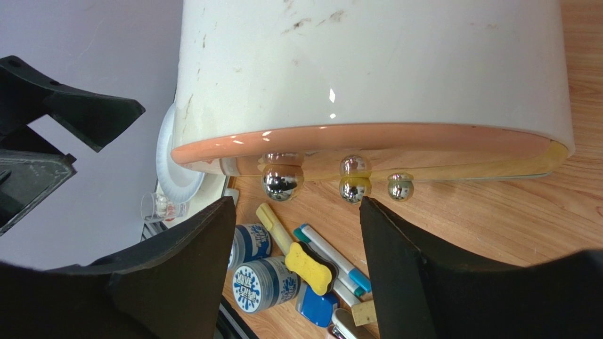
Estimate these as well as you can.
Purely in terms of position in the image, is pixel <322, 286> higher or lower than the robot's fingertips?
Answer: lower
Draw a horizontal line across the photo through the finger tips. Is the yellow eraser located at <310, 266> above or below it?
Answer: below
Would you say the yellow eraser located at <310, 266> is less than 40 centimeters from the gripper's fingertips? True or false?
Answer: true
